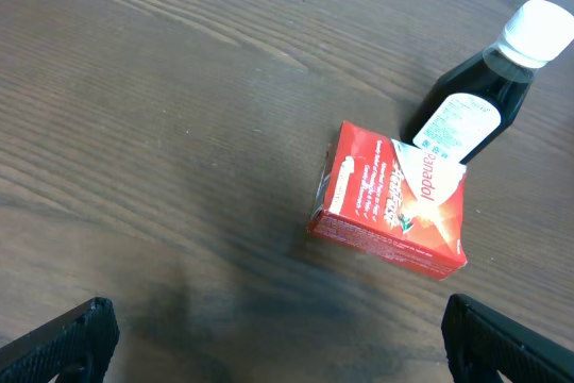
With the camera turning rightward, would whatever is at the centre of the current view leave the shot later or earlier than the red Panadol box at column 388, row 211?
earlier
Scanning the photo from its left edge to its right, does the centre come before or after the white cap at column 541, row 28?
before
